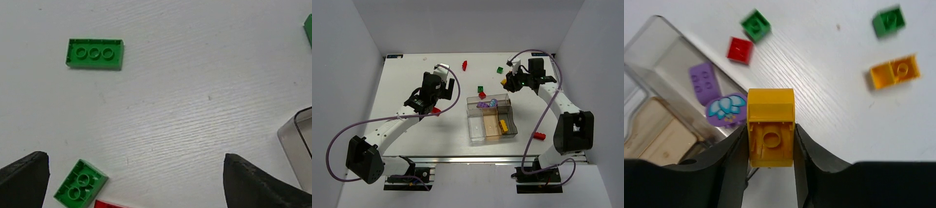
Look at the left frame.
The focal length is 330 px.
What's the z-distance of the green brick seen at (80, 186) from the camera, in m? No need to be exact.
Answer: 0.33 m
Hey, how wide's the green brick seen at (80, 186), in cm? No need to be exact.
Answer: 4 cm
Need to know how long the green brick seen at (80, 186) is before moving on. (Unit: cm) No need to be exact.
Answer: 5 cm
